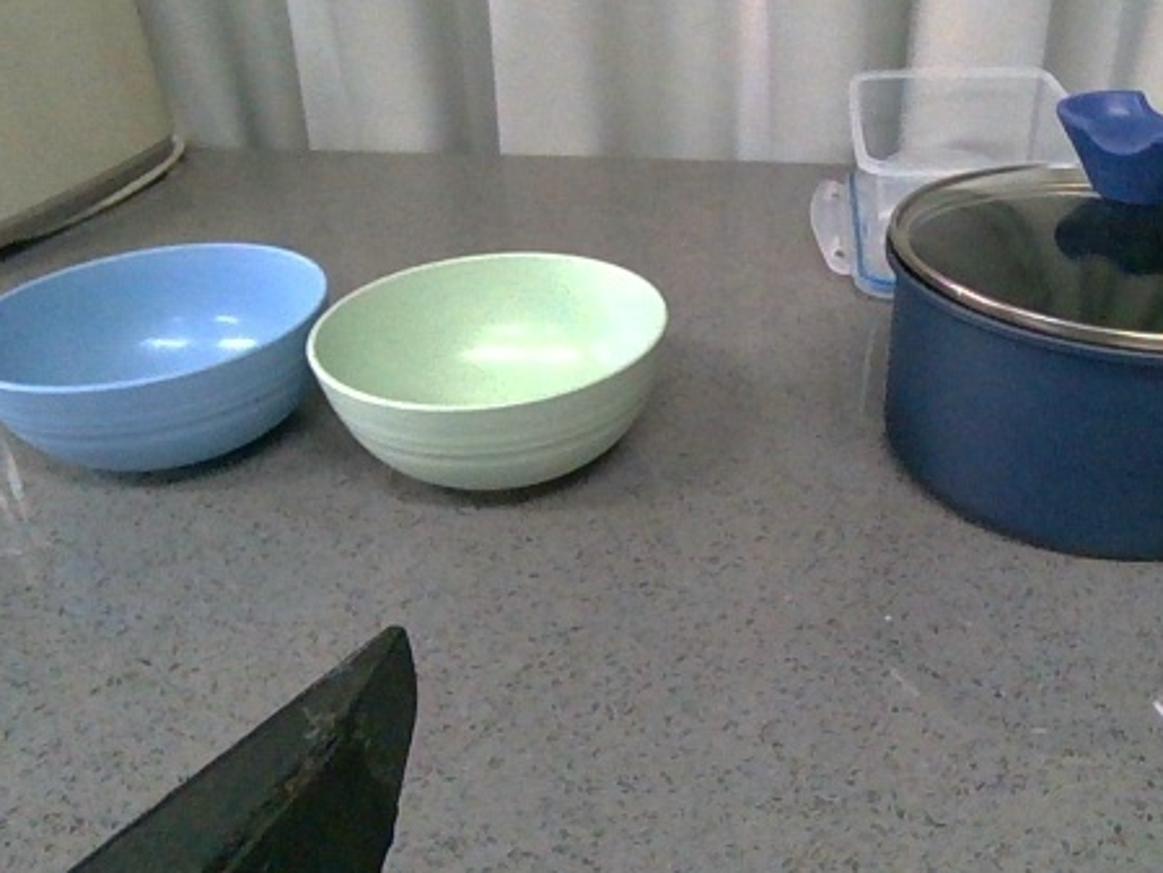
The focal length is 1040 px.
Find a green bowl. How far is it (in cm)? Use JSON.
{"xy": [493, 371], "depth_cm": 45.2}
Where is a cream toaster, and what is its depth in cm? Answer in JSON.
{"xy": [40, 120], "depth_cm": 61.3}
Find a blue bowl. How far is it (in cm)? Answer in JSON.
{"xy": [148, 397], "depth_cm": 35.6}
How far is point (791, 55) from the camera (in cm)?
72.3
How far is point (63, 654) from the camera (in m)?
0.319
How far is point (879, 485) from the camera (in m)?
0.399
